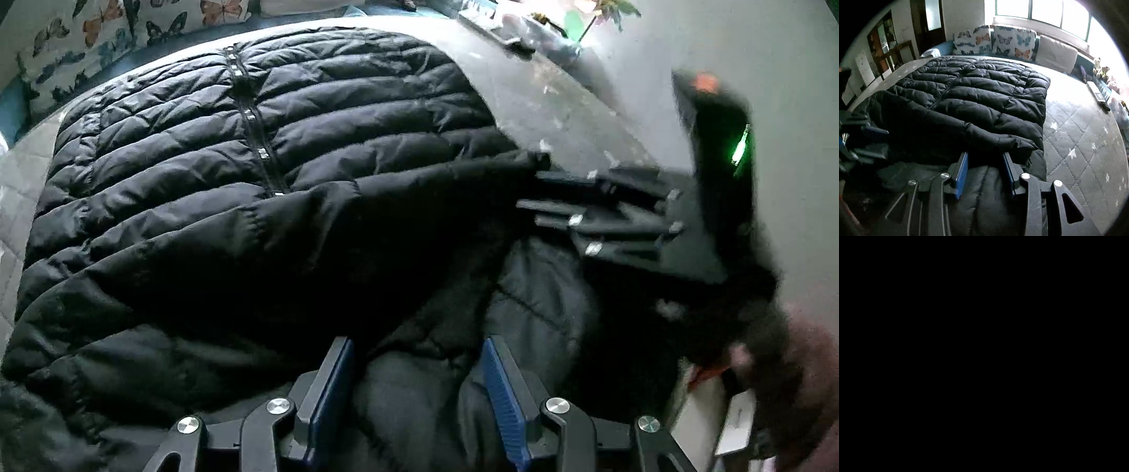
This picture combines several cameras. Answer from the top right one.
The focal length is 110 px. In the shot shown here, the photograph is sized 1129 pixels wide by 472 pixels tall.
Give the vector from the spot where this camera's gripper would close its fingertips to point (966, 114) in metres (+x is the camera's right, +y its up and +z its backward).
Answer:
(-0.029, 0.050, -0.036)

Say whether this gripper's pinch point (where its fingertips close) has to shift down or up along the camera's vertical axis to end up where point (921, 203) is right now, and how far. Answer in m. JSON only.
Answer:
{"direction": "down", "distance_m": 0.020}

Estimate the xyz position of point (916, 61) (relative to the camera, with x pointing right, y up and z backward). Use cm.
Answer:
(-36.6, 33.4, -43.6)

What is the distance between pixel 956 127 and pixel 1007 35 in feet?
4.614

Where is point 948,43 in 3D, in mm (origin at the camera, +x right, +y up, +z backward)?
(-488, 1062, -1120)

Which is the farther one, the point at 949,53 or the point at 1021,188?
the point at 949,53

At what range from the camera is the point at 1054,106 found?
0.213 m

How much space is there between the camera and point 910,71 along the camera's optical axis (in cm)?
35.0

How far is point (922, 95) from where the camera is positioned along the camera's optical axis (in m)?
0.198

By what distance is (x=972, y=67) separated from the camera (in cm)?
26.4

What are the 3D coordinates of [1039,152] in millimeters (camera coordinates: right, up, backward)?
(66, -35, -120)

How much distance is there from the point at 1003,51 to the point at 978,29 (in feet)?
1.515

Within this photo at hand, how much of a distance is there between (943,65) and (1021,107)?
0.261m

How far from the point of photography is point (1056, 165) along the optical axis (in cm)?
13.2

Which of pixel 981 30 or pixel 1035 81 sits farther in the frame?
pixel 981 30

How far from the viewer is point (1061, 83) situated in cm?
27.9

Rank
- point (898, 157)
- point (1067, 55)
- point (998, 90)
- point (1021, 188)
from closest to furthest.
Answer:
point (1021, 188), point (898, 157), point (998, 90), point (1067, 55)

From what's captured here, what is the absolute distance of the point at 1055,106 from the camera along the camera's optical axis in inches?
8.36

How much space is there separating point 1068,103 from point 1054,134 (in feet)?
0.423

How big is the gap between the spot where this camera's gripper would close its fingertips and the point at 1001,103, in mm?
86

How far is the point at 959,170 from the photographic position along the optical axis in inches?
3.24

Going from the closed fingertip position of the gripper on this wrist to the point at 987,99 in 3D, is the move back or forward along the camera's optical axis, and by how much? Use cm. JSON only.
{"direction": "forward", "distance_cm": 5.1}

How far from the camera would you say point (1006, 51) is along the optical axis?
1127 mm

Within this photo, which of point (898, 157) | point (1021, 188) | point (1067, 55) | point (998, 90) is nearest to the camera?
point (1021, 188)

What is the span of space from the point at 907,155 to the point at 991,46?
1462 millimetres

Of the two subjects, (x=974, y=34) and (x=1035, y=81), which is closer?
(x=1035, y=81)

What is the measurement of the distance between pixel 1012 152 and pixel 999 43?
1413 mm
